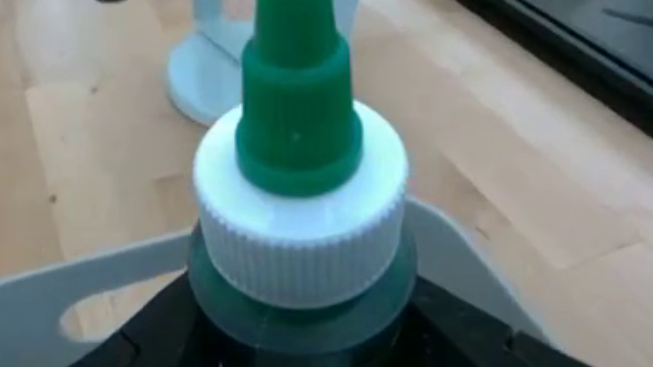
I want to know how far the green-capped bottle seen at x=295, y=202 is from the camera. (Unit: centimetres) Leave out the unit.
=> 7.1
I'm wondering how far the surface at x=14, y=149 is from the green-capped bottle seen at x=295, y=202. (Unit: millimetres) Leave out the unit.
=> 245
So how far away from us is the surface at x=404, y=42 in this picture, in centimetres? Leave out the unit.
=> 37.7
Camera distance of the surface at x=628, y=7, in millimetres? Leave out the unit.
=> 2430
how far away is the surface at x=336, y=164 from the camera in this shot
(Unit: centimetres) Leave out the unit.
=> 7.1
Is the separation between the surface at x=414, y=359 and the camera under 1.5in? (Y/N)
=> N
